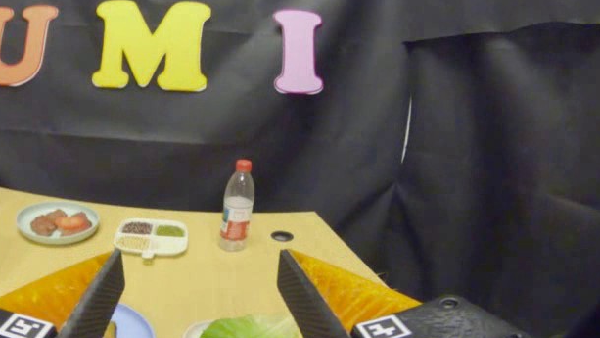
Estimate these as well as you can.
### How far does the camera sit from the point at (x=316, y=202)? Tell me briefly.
110.7 centimetres, roughly.

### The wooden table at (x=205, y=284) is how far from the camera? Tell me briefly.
About 52.0 centimetres.

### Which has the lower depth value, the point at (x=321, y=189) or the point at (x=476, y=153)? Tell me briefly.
the point at (x=476, y=153)

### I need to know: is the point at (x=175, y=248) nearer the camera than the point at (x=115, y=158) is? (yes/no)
Yes

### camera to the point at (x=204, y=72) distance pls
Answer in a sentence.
The depth is 87.8 centimetres.

